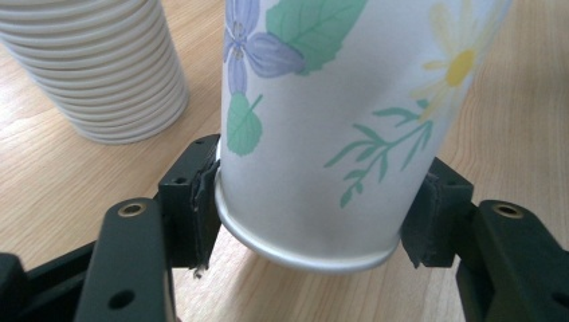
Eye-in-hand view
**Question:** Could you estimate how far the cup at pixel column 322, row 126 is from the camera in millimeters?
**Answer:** Depth: 57mm.

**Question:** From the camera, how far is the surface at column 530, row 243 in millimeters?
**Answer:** Estimated at 60mm.

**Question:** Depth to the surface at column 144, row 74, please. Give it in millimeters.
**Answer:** It's about 146mm away.

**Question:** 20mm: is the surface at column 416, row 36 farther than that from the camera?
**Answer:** Yes.

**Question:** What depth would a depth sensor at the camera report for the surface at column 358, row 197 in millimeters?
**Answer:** The camera is 66mm from the surface at column 358, row 197.

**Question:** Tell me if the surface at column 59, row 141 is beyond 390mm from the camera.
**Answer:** No.

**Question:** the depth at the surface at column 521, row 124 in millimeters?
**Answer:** 186mm or so.

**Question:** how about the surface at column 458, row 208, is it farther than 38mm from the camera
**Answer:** Yes.

